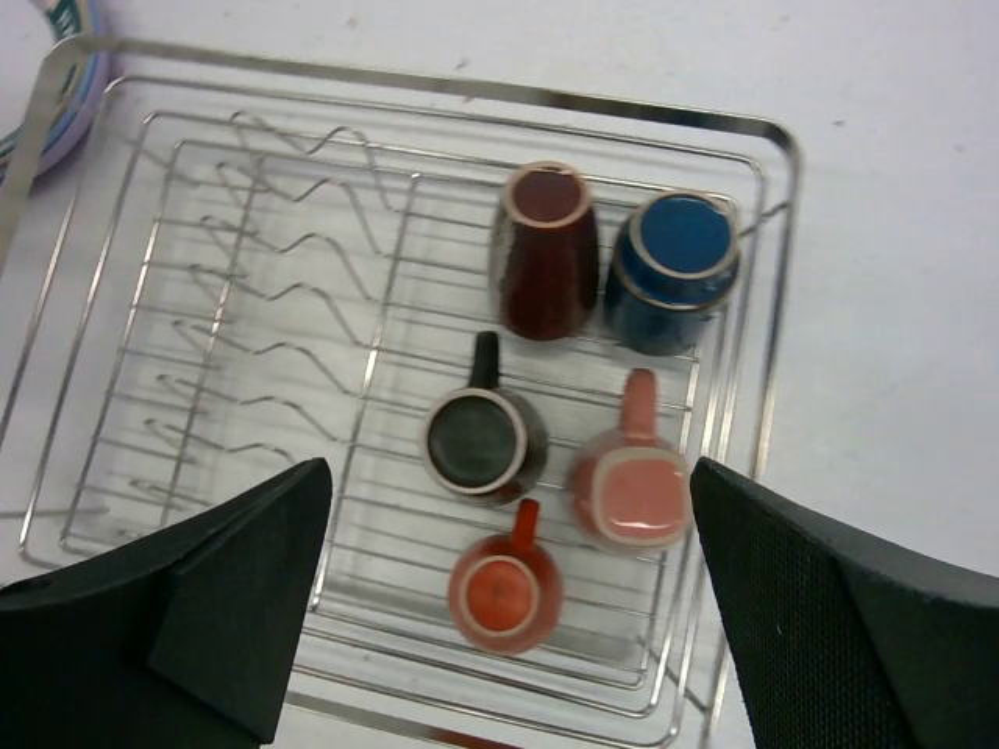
If a hook dragged the blue mug at <671, 273> horizontally until it reached the nearer side edge of the picture, would it move left or right?

Right.

If this photo were flipped top-to-bottom, which side of the blue mug at <671, 273> would the orange mug at <504, 590> be on: left or right?

Left.

